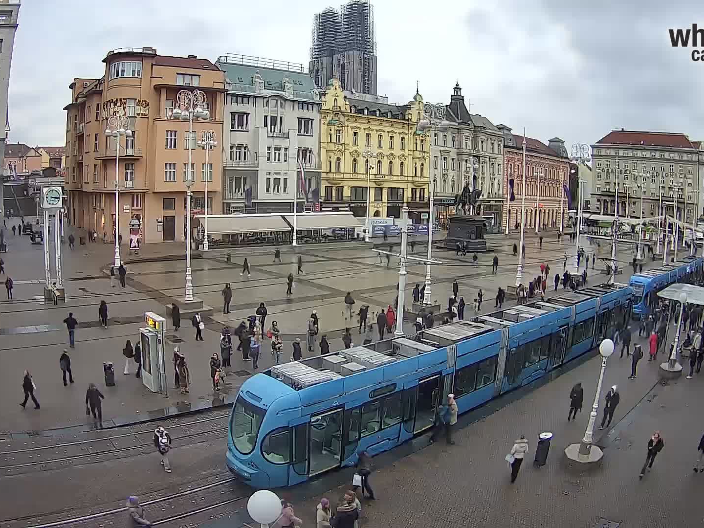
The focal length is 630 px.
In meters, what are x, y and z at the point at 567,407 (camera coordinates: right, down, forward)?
(6.26, 4.19, 18.72)

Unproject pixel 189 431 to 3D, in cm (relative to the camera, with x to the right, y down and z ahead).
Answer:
(-416, 428, 1610)

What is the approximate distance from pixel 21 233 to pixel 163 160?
67.3ft

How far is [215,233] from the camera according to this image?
5349 centimetres

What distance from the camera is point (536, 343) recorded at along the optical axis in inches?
799

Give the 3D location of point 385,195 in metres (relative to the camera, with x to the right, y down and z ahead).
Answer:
(3.85, -8.02, 74.75)

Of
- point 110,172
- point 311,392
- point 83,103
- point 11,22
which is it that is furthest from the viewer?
point 83,103

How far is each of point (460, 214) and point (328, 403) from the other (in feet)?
180

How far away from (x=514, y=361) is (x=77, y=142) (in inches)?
2504

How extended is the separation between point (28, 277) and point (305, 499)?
30.3m

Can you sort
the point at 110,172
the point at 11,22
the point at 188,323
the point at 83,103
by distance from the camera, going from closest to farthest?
the point at 188,323 → the point at 11,22 → the point at 110,172 → the point at 83,103

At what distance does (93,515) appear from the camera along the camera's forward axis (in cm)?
1170

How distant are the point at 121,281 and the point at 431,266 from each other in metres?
22.9

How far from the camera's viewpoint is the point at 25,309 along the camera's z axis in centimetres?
2848

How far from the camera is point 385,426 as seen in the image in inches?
577

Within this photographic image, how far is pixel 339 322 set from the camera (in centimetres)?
2839

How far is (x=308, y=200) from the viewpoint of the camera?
6407cm

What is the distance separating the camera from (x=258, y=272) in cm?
4093

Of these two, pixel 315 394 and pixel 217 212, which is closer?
pixel 315 394

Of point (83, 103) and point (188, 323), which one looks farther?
point (83, 103)

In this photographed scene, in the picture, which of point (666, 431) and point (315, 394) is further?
point (666, 431)

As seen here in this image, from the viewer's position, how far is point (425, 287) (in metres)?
32.9

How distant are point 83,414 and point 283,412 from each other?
282 inches
